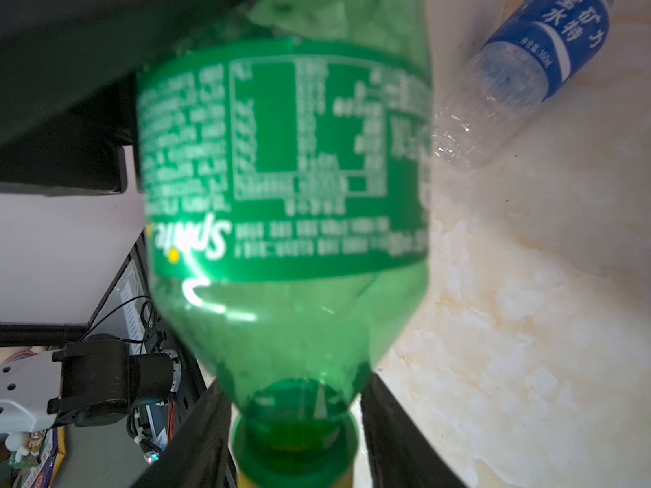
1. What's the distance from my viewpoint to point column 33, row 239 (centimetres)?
44.1 cm.
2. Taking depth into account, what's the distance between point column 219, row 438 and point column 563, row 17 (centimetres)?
29.7 cm.
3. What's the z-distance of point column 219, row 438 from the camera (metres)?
0.081 m.
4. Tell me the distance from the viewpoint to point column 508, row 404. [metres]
0.219 m.
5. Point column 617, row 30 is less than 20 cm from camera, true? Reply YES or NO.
NO.
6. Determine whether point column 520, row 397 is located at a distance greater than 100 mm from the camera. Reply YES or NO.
YES.
